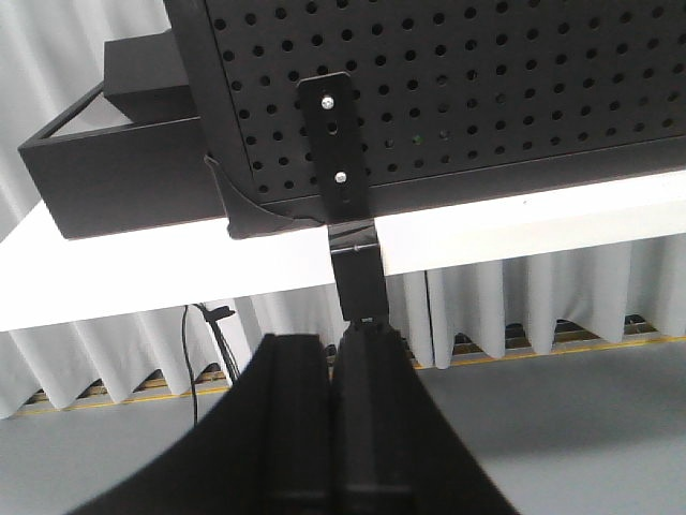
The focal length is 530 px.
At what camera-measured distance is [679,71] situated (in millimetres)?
293

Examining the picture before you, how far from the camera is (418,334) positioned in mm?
1292

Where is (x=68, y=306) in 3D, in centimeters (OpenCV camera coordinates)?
(-16.9, 4.6, 34.2)

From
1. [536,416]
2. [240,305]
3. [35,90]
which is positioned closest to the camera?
[240,305]

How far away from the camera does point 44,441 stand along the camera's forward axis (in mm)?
1366

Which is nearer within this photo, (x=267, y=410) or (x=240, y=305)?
(x=267, y=410)

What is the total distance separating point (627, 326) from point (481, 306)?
397 millimetres

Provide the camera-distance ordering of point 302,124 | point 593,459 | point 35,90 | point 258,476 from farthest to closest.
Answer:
point 593,459
point 35,90
point 302,124
point 258,476

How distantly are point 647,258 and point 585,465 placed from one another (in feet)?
1.65

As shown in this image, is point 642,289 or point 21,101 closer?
point 21,101

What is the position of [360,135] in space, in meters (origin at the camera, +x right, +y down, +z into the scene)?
(0.018, -0.058, 0.309)

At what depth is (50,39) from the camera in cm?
99.1

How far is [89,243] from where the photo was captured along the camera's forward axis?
38.0 centimetres

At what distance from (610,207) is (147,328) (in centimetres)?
115.8

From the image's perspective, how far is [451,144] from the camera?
313mm

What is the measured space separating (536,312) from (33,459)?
128.7cm

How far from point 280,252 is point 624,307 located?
1195 mm

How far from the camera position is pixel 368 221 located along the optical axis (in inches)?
13.12

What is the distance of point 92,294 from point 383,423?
0.997 feet

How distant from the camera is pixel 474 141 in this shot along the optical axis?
0.31 meters

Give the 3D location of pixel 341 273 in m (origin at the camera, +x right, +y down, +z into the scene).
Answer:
(0.007, 0.023, 0.322)

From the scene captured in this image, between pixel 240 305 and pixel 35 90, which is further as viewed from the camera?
pixel 35 90

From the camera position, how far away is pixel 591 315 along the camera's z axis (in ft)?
4.32
